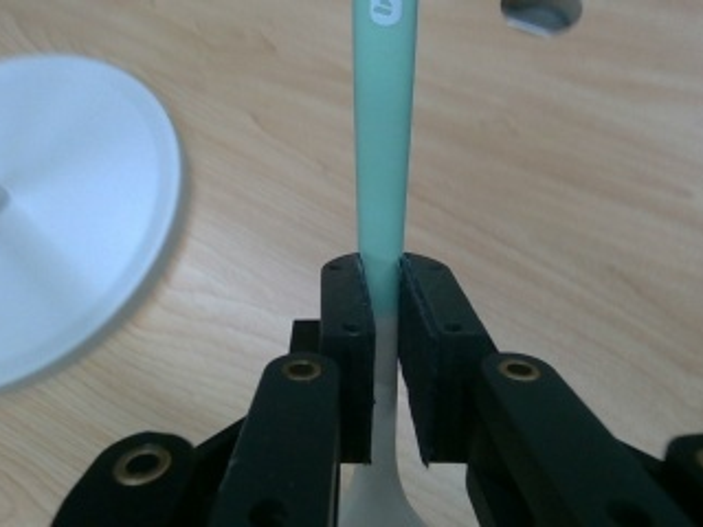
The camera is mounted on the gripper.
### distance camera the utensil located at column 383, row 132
87 mm.

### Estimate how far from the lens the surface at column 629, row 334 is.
221 mm.

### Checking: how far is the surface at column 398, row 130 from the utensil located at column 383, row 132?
3 mm.

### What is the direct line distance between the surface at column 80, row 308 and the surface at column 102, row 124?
109 mm.

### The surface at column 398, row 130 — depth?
87 mm.

